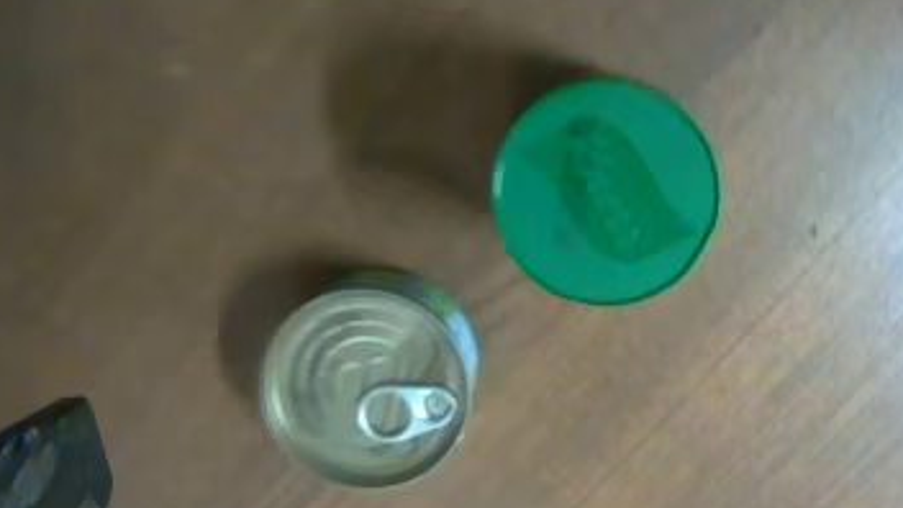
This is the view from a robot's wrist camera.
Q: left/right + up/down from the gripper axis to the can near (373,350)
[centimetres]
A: Left 6.1 centimetres; down 12.2 centimetres.
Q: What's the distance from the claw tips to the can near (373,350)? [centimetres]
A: 21.6 centimetres.
